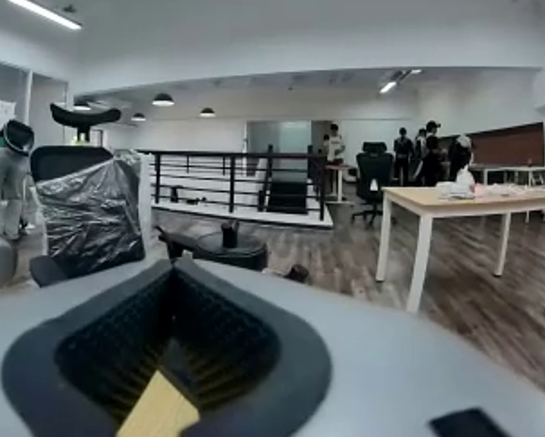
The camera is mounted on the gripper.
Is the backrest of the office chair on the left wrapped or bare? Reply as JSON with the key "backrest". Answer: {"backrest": "wrapped"}
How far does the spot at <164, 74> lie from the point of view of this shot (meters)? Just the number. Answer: 3.7
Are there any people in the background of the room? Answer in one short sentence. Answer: Yes, several people are standing in the background.
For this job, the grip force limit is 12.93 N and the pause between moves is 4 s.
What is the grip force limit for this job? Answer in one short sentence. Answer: The grip force limit is 12.93 N.
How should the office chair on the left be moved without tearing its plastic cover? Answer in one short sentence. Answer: Push it gently by its frame or armrest rather than pulling on the plastic.
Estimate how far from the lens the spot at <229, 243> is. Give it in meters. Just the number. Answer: 0.4
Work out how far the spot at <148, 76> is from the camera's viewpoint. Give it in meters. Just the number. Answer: 3.7
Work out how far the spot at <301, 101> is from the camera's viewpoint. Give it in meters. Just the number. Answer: 5.1
